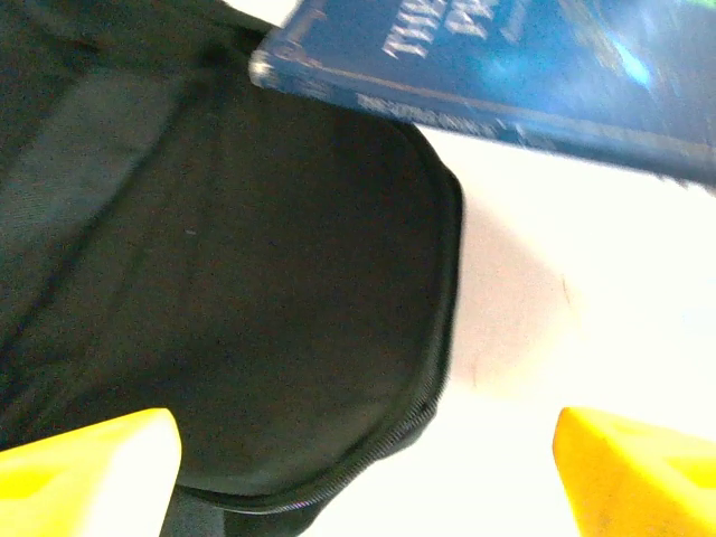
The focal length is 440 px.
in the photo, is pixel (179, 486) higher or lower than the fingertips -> Pixel (179, 486) is lower in the photo.
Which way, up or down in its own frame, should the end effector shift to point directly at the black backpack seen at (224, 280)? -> Move the gripper down.
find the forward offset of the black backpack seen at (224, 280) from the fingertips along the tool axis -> Roughly 144 mm ahead of the tips.
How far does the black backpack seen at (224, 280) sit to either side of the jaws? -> Around 76 mm to the left.
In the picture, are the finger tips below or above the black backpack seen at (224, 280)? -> In the picture, the finger tips are below the black backpack seen at (224, 280).
